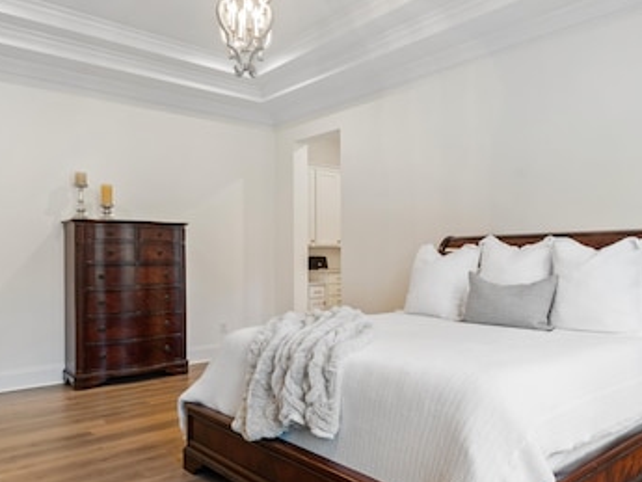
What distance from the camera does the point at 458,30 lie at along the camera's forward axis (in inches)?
146

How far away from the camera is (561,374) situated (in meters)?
1.69

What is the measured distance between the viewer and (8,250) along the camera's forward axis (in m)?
4.53

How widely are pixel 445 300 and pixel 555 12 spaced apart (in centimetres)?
202

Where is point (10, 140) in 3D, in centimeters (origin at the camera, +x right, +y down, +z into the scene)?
(-248, -80, 457)

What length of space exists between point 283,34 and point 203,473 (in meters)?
3.44

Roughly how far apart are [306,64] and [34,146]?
7.82ft

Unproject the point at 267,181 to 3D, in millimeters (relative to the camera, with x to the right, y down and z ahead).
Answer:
(-575, -659, 6047)

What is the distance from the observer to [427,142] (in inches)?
169

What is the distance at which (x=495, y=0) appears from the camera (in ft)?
11.0

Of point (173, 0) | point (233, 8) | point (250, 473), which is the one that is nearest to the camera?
point (250, 473)

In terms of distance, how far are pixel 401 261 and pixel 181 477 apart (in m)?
2.57

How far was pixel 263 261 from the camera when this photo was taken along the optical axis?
601 cm

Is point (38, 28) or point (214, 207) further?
point (214, 207)

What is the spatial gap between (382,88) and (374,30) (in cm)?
68

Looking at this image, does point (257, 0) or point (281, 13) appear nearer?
point (257, 0)

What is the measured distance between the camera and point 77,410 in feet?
12.5

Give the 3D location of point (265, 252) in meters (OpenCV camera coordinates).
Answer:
(-0.60, 0.14, 6.04)

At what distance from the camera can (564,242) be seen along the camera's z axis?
283cm

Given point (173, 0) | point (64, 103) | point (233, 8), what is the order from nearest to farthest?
point (233, 8), point (173, 0), point (64, 103)

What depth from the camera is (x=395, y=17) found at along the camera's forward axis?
386 cm

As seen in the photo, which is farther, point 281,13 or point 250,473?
point 281,13

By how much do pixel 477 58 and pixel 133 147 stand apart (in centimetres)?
319
